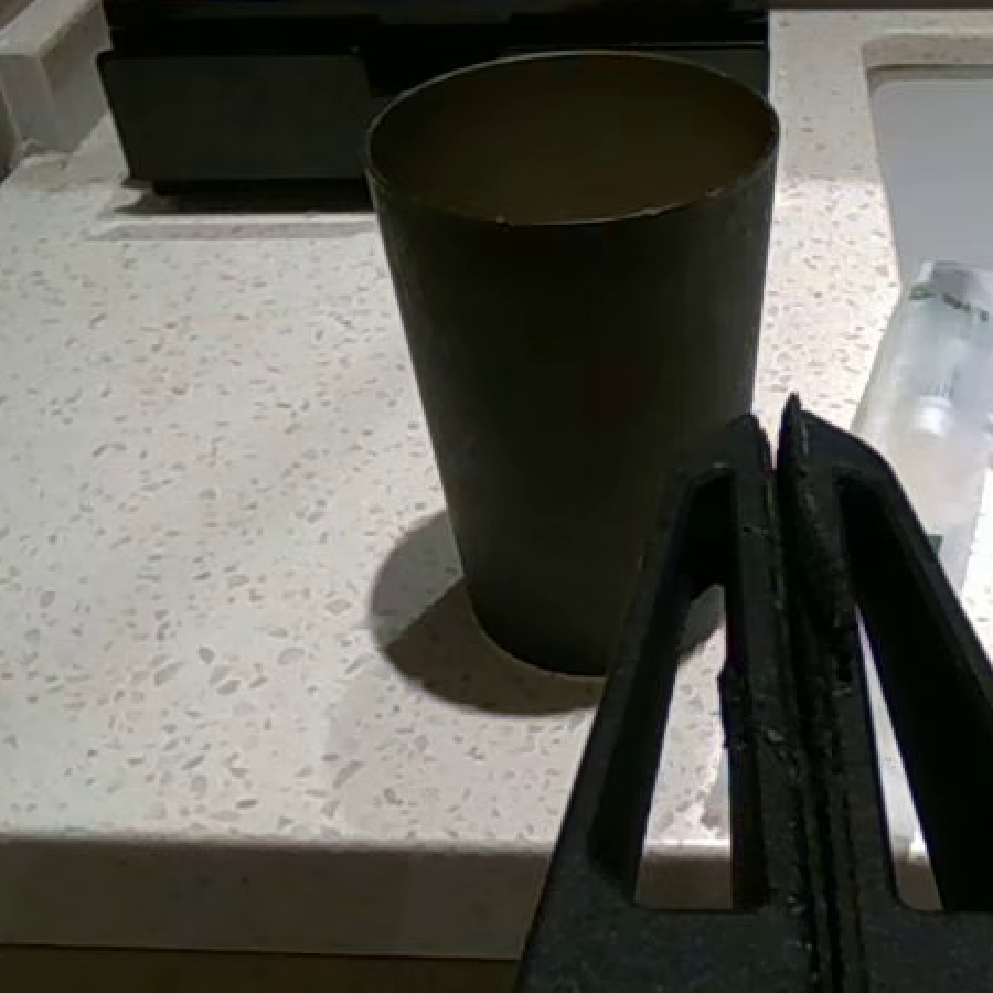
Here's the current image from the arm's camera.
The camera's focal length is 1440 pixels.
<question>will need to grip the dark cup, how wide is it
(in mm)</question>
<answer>around 68 millimetres</answer>
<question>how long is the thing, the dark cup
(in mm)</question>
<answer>around 129 millimetres</answer>
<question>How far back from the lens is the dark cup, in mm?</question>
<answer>around 309 millimetres</answer>
